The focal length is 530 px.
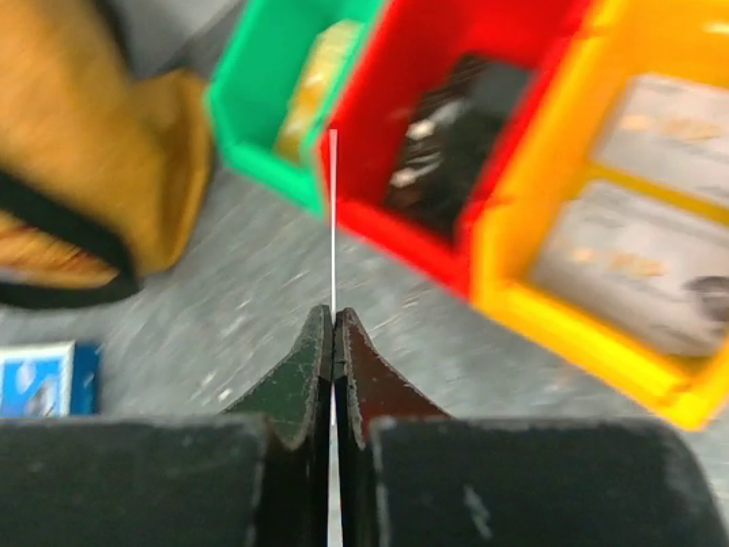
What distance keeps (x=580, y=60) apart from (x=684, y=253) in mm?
114

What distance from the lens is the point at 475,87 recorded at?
0.35 metres

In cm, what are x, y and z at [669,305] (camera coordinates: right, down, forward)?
(15.7, 1.6, 28.1)

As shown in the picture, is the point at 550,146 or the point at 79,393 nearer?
the point at 550,146

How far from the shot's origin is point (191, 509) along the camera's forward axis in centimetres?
3.1

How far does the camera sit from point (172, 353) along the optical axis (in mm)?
484

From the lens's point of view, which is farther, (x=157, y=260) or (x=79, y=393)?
(x=79, y=393)

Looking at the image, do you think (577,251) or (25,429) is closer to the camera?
(25,429)

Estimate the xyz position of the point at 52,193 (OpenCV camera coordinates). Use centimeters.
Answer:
(-21.8, -5.5, 35.8)

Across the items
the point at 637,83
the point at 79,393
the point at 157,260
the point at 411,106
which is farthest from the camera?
the point at 79,393

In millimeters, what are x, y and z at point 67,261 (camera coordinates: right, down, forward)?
(-235, -9, 409)

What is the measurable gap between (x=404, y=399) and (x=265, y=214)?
37.9cm

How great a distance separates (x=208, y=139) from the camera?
18.94 inches

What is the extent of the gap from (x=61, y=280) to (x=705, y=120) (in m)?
0.46

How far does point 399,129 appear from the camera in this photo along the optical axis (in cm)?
36.2

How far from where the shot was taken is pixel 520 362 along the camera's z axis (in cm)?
32.4

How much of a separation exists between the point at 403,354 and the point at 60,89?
0.973 ft

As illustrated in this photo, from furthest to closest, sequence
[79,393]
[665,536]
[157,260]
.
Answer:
[79,393]
[157,260]
[665,536]

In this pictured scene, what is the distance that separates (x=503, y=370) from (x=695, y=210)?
13.5cm

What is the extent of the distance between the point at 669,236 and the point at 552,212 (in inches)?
2.34

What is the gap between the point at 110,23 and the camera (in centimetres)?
48.9

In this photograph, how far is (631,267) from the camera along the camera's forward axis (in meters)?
0.29

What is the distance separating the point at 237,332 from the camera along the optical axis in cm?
44.5
